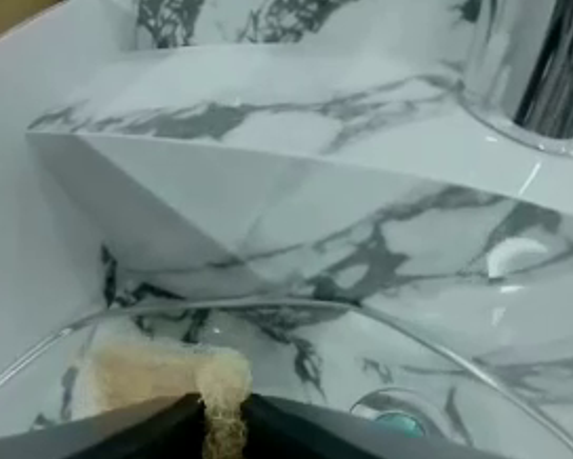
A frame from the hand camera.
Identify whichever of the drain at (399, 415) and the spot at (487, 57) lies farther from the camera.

drain at (399, 415)

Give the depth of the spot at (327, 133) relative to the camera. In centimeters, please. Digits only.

8.8

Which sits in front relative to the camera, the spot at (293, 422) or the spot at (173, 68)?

spot at (293, 422)

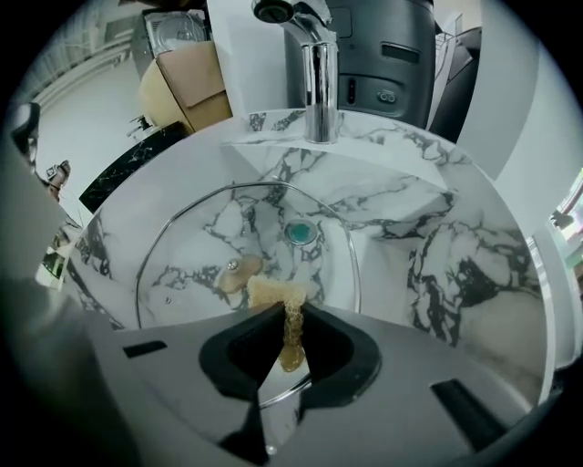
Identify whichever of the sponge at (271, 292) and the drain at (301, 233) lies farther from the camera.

drain

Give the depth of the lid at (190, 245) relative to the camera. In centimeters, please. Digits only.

24.1

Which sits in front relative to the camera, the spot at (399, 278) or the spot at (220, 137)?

spot at (399, 278)

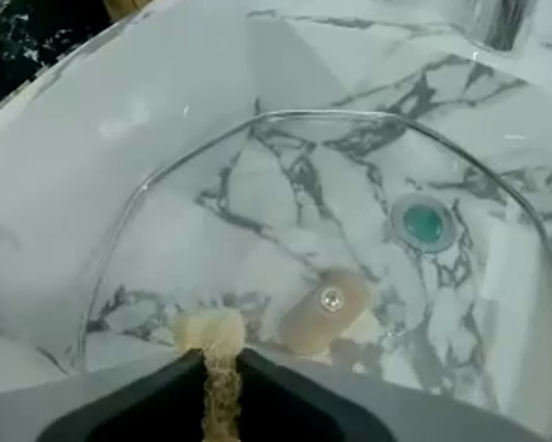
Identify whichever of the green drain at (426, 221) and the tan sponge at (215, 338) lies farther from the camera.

green drain

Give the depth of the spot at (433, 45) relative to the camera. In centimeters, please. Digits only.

16.6

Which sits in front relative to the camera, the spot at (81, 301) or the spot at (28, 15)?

spot at (81, 301)

